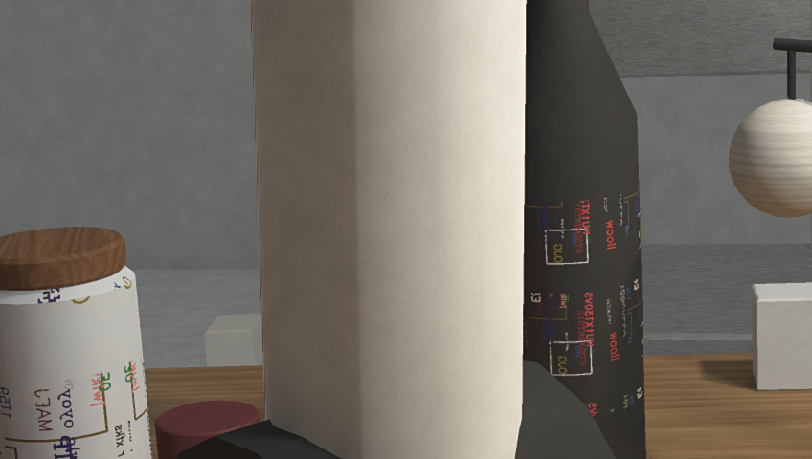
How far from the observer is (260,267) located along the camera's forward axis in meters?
0.481

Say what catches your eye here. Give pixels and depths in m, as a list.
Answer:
- ball [775, 158]: 0.743 m

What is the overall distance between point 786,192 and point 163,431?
336 millimetres

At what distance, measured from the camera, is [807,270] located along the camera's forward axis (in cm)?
189.7

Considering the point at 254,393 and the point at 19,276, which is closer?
the point at 19,276

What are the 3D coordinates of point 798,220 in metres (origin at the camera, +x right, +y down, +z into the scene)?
(0.914, -0.021, 3.744)

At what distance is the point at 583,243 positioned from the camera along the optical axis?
78.5 centimetres

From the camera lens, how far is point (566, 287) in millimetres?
789

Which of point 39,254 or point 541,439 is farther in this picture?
point 39,254

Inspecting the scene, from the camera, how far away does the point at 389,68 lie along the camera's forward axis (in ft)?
1.409

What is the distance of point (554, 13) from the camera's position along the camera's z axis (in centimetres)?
78.3

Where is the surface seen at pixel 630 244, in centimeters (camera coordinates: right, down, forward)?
(11.2, 0.7, 80.0)

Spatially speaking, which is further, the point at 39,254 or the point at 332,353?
the point at 39,254

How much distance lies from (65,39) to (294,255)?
12.166ft

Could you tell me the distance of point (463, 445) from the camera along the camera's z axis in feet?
1.524

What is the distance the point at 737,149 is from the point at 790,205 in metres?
0.036

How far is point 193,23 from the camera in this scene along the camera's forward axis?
3.955 meters

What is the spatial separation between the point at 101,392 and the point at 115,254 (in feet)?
0.211
